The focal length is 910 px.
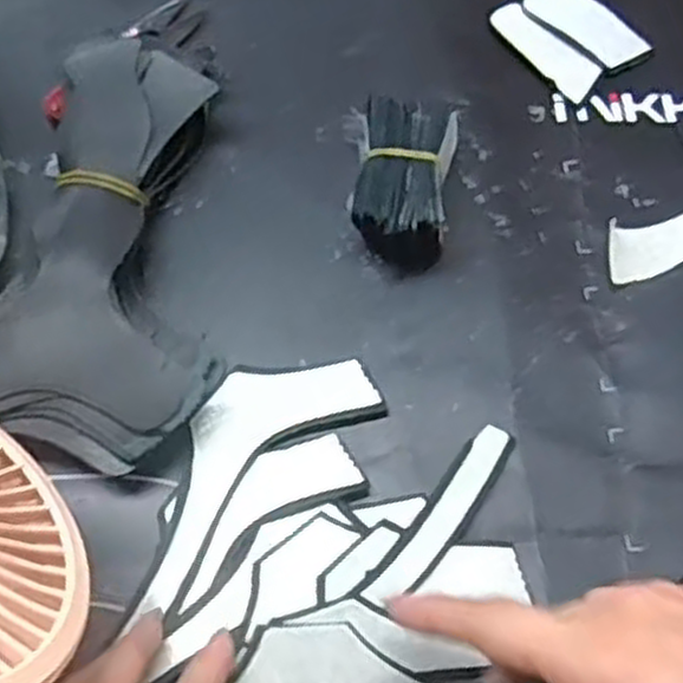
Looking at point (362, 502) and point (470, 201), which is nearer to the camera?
point (362, 502)

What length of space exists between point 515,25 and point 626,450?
23.9 centimetres

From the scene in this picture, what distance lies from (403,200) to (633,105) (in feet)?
0.514

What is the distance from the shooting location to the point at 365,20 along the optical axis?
1.576 ft

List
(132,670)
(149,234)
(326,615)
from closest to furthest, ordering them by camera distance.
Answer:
(132,670), (326,615), (149,234)

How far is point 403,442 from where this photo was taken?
37.6 centimetres

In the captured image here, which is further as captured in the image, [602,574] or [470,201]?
[470,201]

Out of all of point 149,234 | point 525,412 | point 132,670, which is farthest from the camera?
point 149,234

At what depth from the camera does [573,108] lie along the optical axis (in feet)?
1.510

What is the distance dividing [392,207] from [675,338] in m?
0.140

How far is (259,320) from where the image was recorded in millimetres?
403

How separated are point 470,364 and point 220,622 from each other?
0.487 ft

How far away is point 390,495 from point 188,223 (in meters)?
0.160

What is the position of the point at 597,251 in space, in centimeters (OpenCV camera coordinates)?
(12.0, -4.2, 41.8)

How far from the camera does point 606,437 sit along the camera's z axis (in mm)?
377

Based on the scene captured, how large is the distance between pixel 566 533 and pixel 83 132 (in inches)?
10.71

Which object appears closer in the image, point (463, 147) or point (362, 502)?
point (362, 502)

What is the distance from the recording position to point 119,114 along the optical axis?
41.5 cm

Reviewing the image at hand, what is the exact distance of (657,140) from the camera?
17.92 inches

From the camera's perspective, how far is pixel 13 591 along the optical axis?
252 mm

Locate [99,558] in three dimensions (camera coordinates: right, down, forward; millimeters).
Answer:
(-94, 85, 357)

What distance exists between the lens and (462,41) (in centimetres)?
47.4

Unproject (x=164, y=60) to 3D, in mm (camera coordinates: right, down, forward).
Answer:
(-81, -129, 425)
